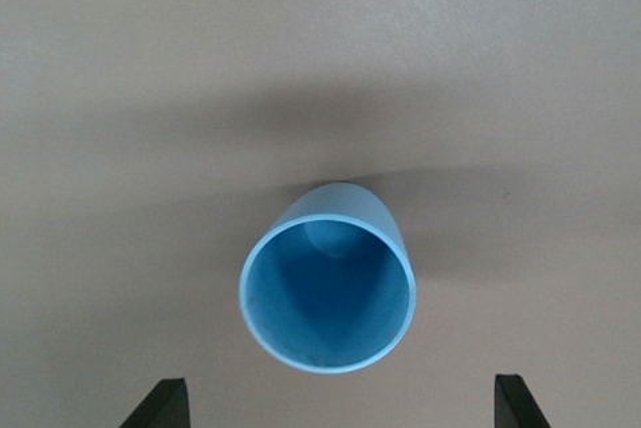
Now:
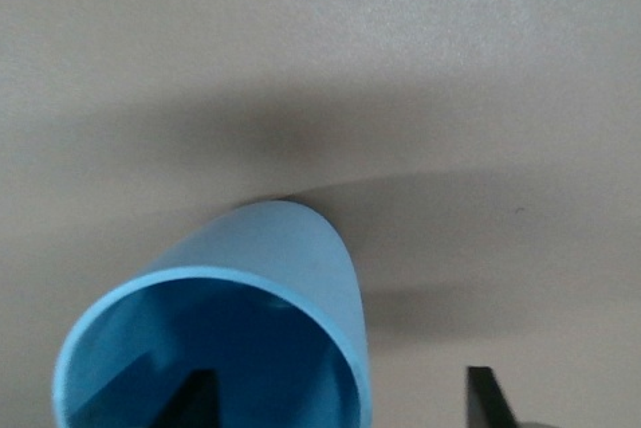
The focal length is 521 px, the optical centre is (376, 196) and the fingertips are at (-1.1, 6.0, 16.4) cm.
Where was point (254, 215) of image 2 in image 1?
[331, 190]
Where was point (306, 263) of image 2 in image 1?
[378, 215]
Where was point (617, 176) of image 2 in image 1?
[579, 170]
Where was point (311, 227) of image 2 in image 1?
[370, 197]
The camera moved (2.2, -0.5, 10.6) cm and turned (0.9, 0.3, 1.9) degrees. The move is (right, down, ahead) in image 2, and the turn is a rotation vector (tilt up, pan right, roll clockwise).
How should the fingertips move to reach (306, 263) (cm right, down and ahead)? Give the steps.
Match in image 1: (378, 215)
Lens distortion: small
With the camera's turn undone = (378, 215) rotated by (-0.9, -0.3, -1.9) degrees = (376, 223)
Shift in x = 376 - 306 = 70 px
Pixels from centre = 376 - 376 = 0 px
Depth = (focal length * move right - pixels from centre * move ahead) / shift = (521 * 2.2 - 0 * 10.6) / 70 = (1146.2 - 0) / 70 = 1146.2 / 70 = 16.4 cm
Right of the camera = (x - centre x) * depth / focal length = (306 - 376) * 16.4 / 521 = -2.2 cm
Down from the camera = (y - centre y) * depth / focal length = (263 - 196) * 16.4 / 521 = 2.1 cm
From the fingertips = (right, down, depth) - fingertips = (-2.2, 2.1, 16.4) - (-1.1, 6.0, 16.4) = (-1.1, -3.9, 0.0) cm
Between the fingers? no
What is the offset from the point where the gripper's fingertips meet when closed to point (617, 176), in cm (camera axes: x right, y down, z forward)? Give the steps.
Match in image 1: (579, 170)
Lens distortion: small
With the camera's turn undone = (579, 170) rotated by (-0.9, -0.3, -1.9) degrees = (575, 172)
Shift in x = 575 - 617 = -42 px
Pixels from centre = 575 - 376 = 199 px
Depth = (focal length * move right - pixels from centre * move ahead) / shift = (521 * 2.2 - 199 * 10.6) / (-42) = (1146.2 - 2109.4) / (-42) = -963.2 / (-42) = 22.9 cm
Right of the camera = (x - centre x) * depth / focal length = (617 - 376) * 22.9 / 521 = 10.6 cm
Down from the camera = (y - centre y) * depth / focal length = (176 - 196) * 22.9 / 521 = -0.9 cm
From the fingertips = (right, down, depth) - fingertips = (10.6, -0.9, 22.9) - (-1.1, 6.0, 16.4) = (11.7, -6.9, 6.5) cm
Between the fingers? no
